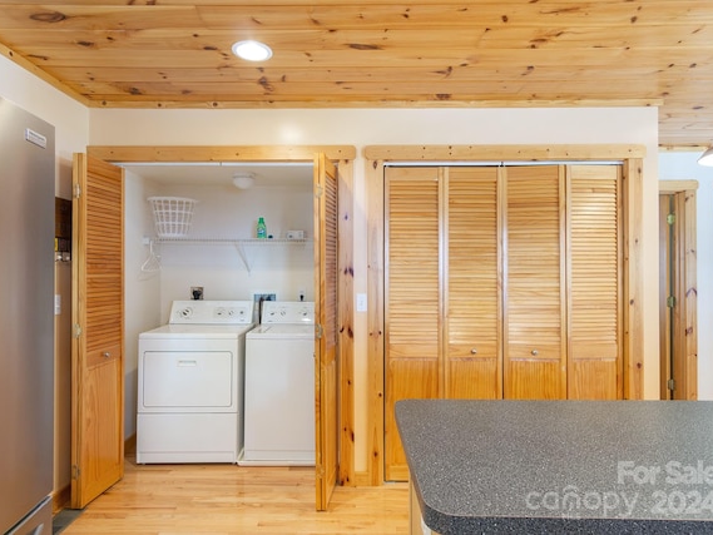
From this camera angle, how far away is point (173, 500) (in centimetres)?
210

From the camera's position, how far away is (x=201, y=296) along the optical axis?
308 centimetres

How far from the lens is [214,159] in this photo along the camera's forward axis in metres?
2.28

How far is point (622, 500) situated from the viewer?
2.28ft

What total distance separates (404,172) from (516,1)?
995 mm

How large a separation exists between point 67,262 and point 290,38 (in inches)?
66.1

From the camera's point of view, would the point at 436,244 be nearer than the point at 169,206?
Yes

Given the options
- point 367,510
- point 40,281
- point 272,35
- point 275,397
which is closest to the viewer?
point 40,281

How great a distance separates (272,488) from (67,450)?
1.15 m

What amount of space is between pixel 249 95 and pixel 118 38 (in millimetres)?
722

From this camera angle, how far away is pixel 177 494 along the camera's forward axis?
84.9 inches

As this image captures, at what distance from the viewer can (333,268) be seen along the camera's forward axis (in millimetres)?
2267

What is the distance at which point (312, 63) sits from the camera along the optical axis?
187 centimetres

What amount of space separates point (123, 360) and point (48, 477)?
42.7 inches

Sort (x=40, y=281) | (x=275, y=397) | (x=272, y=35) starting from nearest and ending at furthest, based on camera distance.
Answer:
(x=40, y=281) → (x=272, y=35) → (x=275, y=397)

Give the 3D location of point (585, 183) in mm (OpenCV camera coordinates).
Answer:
(1358, -499, 2284)

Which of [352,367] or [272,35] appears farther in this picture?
[352,367]

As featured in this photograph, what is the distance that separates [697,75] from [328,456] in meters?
2.84

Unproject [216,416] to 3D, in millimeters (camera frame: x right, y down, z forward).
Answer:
(-913, 967, 2430)

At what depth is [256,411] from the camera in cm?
243

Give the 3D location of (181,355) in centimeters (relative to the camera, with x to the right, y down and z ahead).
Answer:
(-114, 57, 243)

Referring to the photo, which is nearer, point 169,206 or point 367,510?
point 367,510

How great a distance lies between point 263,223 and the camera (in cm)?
304
